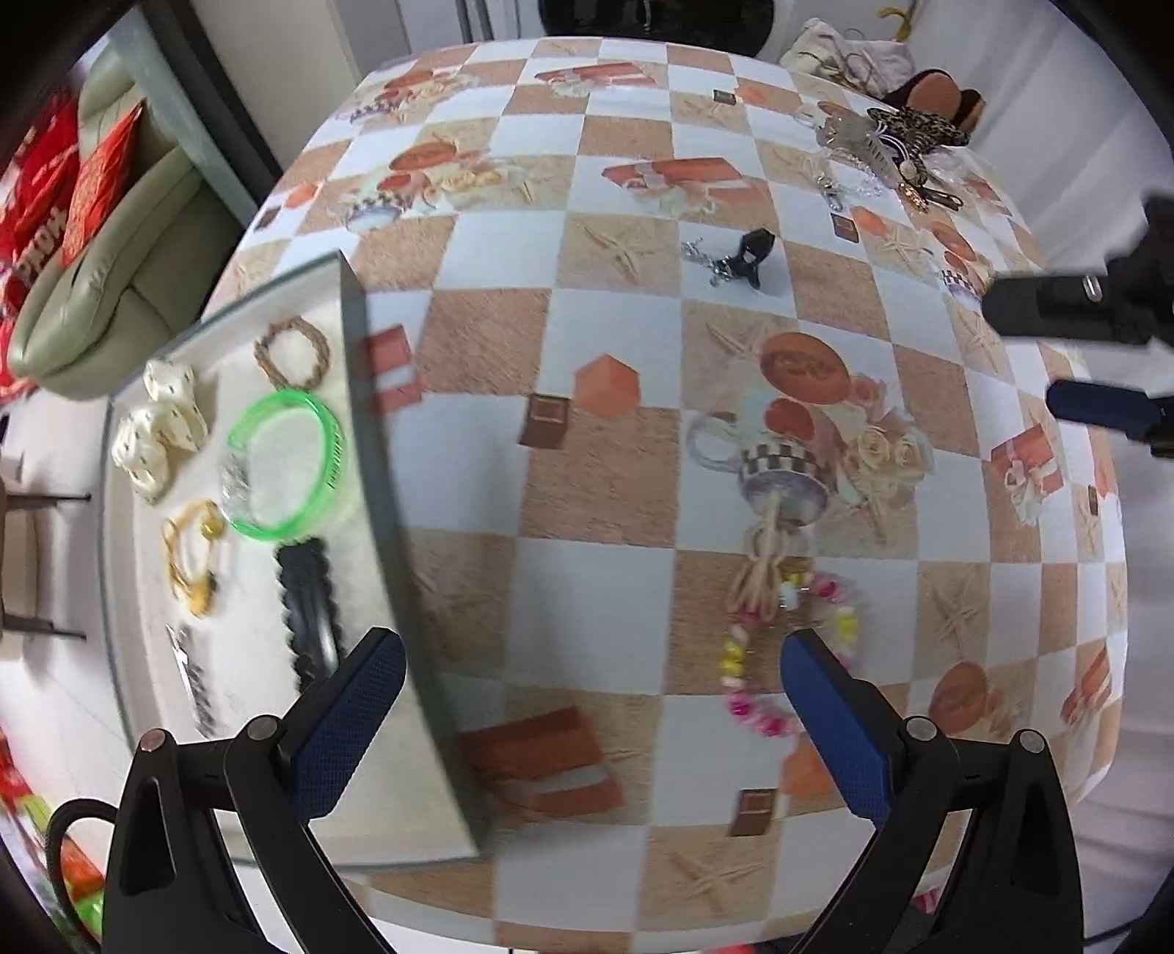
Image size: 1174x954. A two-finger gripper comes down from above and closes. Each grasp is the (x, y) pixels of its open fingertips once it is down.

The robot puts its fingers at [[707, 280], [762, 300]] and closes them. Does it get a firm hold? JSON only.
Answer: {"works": false, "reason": "misses"}

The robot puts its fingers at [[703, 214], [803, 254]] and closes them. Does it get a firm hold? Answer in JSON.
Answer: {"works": false, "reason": "misses"}

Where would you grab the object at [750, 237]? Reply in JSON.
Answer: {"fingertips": [[690, 241], [797, 285]]}

